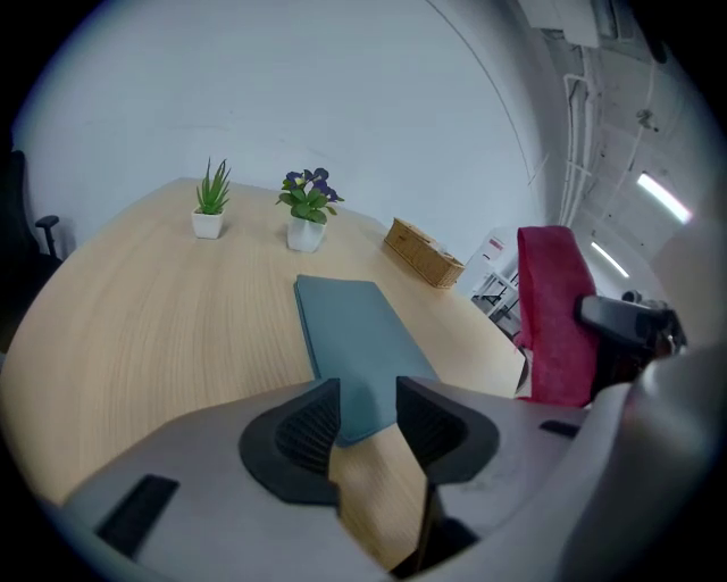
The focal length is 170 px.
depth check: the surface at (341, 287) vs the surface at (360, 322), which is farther The surface at (341, 287).
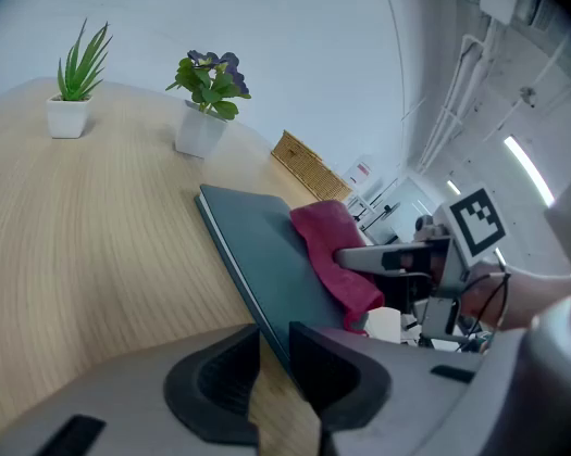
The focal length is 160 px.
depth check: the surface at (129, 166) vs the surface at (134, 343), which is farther The surface at (129, 166).
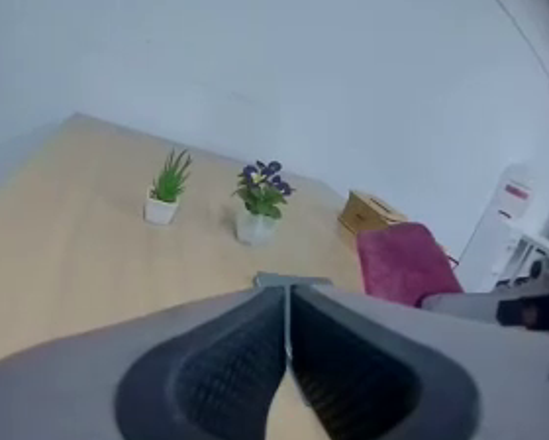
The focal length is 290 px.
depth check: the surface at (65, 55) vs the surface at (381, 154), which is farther The surface at (381, 154).
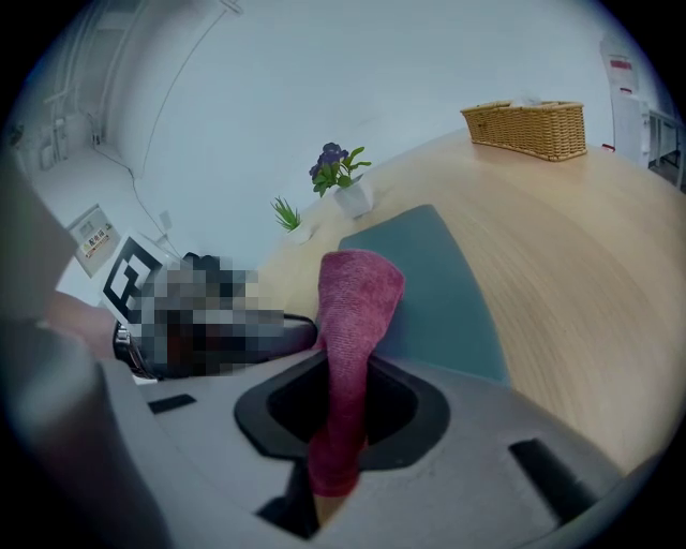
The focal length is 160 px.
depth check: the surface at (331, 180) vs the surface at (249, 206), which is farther The surface at (249, 206).
